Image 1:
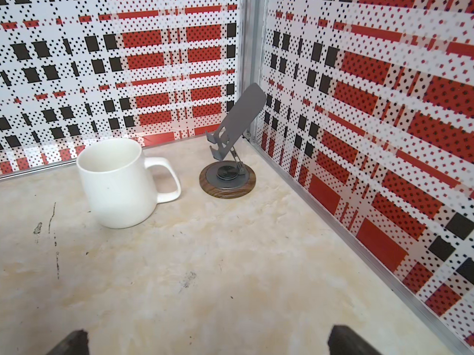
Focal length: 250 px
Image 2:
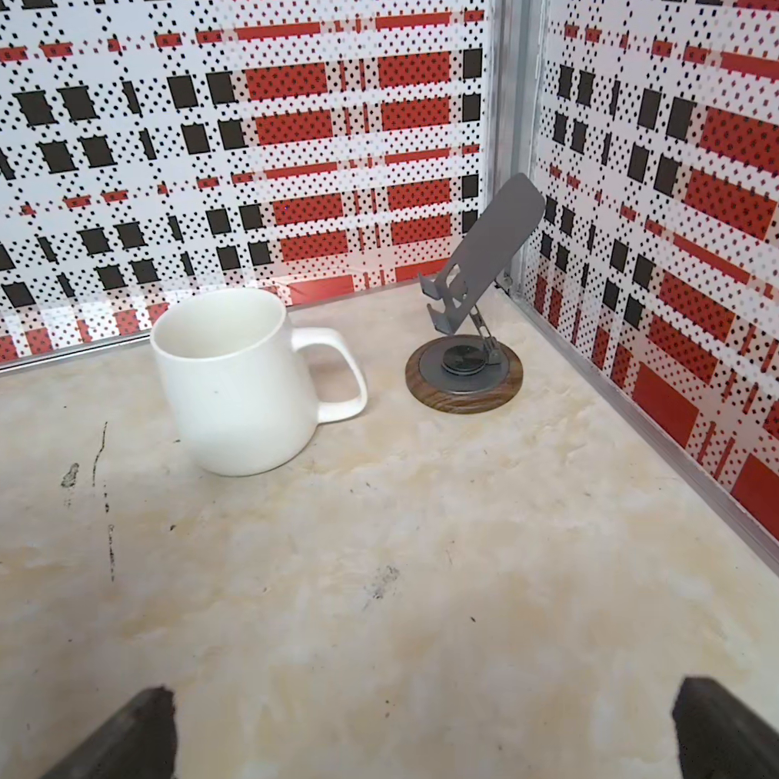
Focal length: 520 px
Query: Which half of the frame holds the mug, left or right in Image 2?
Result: Left.
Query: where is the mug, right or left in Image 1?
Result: Left.
